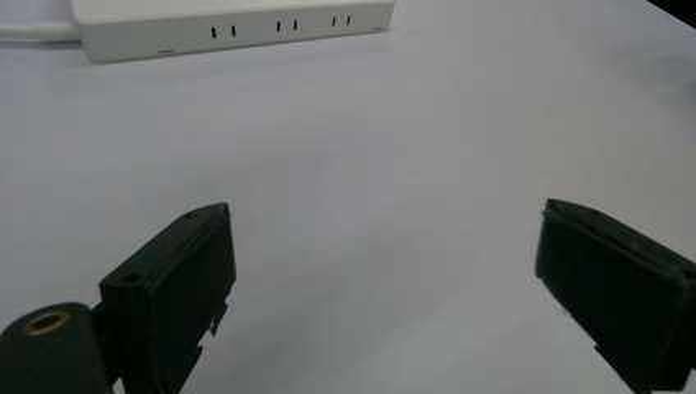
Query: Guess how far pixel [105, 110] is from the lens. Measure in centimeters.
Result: approximately 18.7 centimeters
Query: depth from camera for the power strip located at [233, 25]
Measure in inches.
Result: approximately 9.0 inches
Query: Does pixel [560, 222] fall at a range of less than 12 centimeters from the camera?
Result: yes
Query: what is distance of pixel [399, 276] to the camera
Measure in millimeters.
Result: approximately 163 millimeters
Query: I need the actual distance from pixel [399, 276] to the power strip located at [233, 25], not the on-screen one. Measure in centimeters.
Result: approximately 18.8 centimeters
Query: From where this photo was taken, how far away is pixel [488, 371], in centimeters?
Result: approximately 14.5 centimeters
